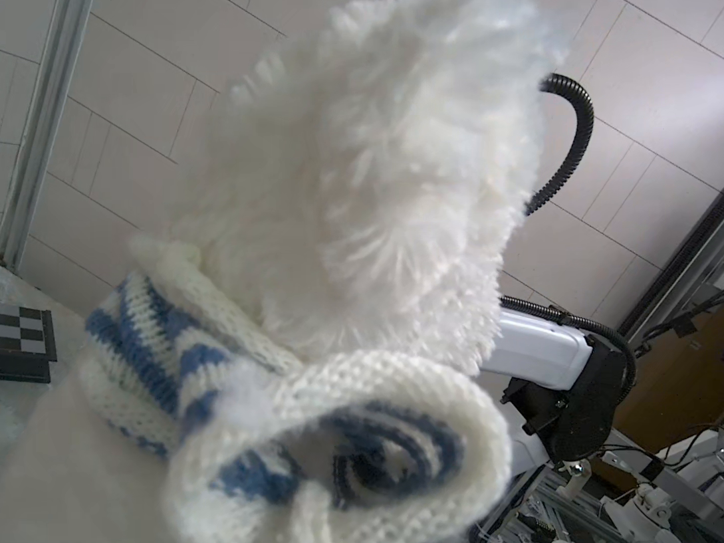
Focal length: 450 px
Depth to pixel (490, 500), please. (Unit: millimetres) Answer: 67 mm.
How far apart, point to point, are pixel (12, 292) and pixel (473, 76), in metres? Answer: 0.902 m.
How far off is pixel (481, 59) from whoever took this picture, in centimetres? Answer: 7.3 cm.
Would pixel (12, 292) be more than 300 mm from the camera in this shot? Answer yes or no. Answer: Yes.
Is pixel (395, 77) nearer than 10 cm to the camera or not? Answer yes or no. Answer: Yes.
